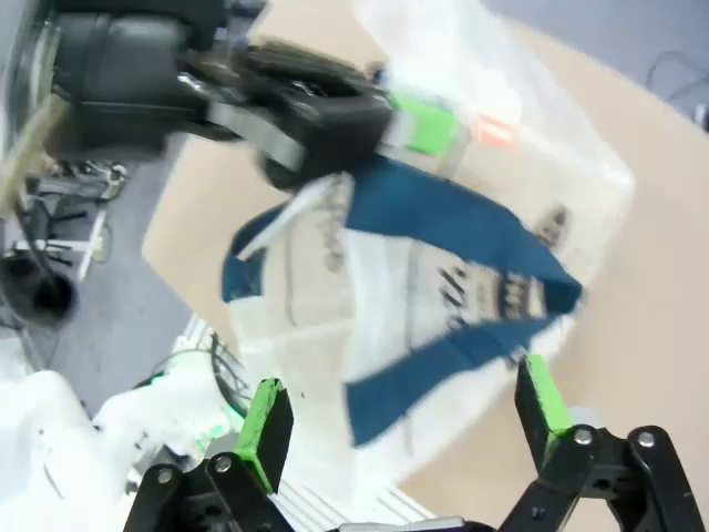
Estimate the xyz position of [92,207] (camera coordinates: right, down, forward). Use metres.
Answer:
(-1.599, -0.401, 2.075)

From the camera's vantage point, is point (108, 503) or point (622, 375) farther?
point (108, 503)

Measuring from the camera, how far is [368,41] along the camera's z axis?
1.648 ft

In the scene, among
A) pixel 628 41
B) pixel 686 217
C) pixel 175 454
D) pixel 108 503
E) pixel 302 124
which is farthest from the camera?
pixel 628 41

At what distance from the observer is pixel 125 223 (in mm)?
1996

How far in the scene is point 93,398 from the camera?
219.0 centimetres

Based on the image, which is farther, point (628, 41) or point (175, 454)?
point (628, 41)

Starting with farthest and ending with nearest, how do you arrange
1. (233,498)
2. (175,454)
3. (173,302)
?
(173,302) → (175,454) → (233,498)

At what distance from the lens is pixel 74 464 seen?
1.437 feet

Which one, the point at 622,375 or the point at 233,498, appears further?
the point at 622,375

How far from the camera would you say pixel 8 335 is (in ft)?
8.451

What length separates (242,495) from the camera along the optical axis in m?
0.080

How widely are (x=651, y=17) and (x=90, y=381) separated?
352.2cm

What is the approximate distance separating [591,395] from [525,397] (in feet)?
1.201

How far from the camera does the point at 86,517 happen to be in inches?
16.46

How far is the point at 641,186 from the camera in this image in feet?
1.225

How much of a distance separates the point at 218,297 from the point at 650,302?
0.584m

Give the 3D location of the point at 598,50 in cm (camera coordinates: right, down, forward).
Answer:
(85.7, -78.6, 108.3)

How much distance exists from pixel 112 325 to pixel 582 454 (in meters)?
2.483

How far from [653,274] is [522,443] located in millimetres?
252

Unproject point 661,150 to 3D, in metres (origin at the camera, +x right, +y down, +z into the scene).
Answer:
(0.359, -0.145, 0.360)

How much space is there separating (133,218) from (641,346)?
2249 mm

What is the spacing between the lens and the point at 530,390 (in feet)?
0.382
